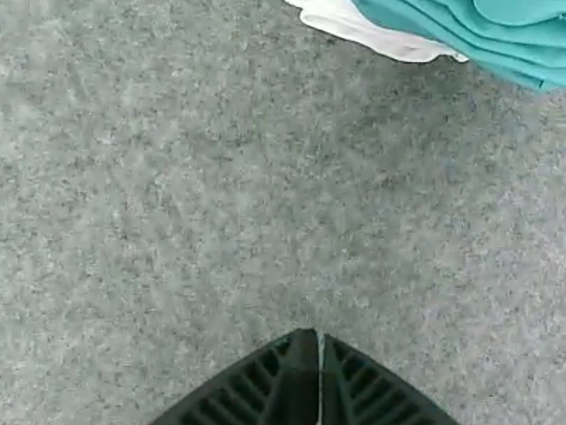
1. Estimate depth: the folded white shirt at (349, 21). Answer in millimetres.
250 millimetres
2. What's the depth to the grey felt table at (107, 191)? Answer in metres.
0.254 metres
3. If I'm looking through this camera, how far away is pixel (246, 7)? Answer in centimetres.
26.2 centimetres
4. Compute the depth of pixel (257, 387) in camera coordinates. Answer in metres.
0.120 metres
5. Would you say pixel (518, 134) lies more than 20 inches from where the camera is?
No
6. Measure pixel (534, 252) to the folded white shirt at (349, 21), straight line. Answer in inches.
4.7 inches
